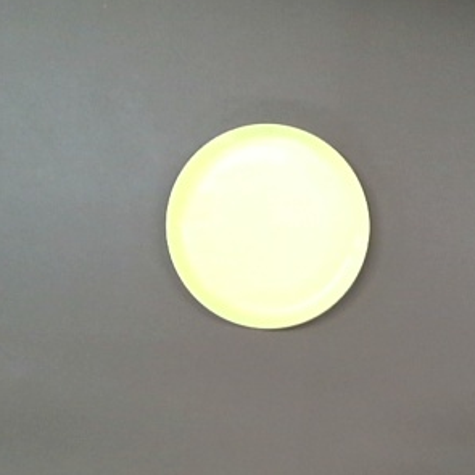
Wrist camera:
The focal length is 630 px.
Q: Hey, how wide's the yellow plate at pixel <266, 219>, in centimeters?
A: 18.7
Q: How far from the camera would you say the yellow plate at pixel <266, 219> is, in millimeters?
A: 580
